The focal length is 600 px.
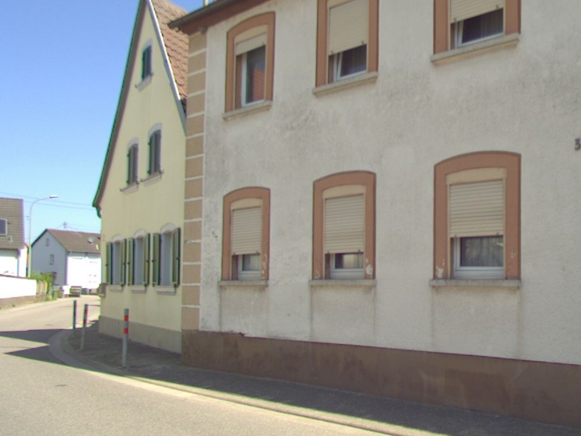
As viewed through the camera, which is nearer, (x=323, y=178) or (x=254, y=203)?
(x=323, y=178)

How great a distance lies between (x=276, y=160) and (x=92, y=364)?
5.50 m

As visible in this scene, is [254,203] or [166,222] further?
[166,222]

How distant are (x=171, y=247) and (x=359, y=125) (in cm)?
750

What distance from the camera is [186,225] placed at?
13105 millimetres

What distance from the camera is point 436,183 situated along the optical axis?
735 cm

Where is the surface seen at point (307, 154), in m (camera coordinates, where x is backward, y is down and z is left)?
(-9.06, -0.90, -0.27)

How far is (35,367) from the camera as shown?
458 inches

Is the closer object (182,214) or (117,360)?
(117,360)

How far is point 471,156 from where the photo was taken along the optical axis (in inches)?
275

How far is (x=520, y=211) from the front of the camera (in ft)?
21.3

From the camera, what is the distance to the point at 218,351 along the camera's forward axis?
10206mm

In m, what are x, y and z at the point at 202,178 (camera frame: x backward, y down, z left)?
(-10.93, -0.66, 1.48)

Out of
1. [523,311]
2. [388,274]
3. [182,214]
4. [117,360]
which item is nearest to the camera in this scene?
[523,311]

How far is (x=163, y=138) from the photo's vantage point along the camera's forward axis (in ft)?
48.2

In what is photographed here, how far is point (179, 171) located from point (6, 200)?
2161 inches

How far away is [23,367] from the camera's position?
11566 mm

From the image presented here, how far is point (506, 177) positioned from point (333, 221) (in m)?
2.73

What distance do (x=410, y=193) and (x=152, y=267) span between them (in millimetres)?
8711

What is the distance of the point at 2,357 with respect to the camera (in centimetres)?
1319

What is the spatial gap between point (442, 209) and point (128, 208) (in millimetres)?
11464

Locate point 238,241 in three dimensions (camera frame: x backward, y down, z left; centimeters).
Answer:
(-1012, 39, 81)

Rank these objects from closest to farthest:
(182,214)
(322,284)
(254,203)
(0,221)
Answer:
1. (322,284)
2. (254,203)
3. (182,214)
4. (0,221)
